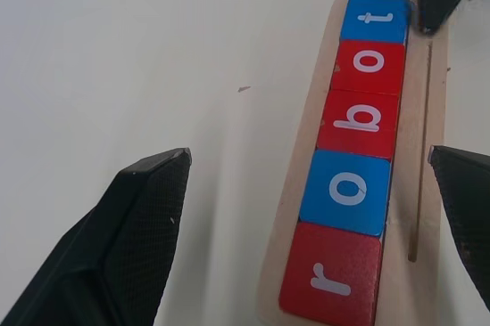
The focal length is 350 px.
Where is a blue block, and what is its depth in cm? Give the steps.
Position in the image: (345, 198)
Endpoints: (307, 182), (386, 199)
Size in the image = √((386 − 307)² + (199 − 182)²) = 81 px
Real size ≈ 2.8 cm
Depth = focal length × real size ÷ size in the image = 350 × 2.8 ÷ 81 = 12.1 cm
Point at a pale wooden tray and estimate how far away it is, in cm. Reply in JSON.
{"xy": [406, 307], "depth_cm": 10.6}
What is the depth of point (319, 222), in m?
0.119
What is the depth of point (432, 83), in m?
0.150
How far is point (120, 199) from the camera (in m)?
0.070
